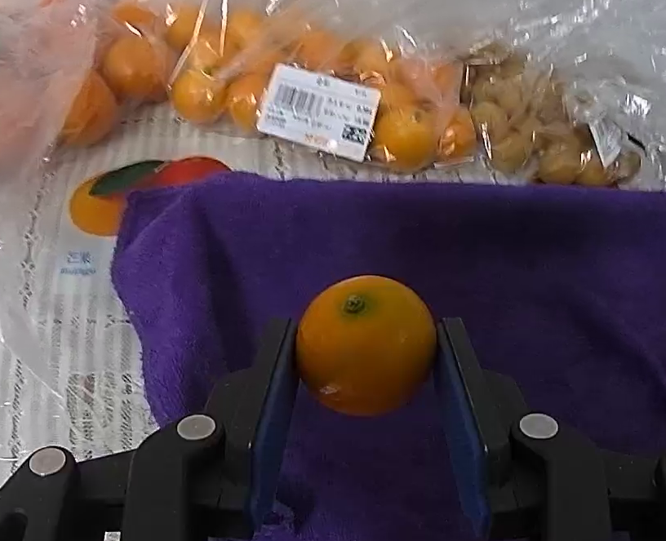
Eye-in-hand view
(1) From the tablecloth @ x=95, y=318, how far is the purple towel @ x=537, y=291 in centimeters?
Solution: roughly 20.4 cm
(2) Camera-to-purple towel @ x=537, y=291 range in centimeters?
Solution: roughly 23.4 cm
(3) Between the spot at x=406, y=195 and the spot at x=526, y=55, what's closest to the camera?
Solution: the spot at x=406, y=195
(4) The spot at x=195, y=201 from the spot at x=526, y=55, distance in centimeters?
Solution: roughly 20.9 cm
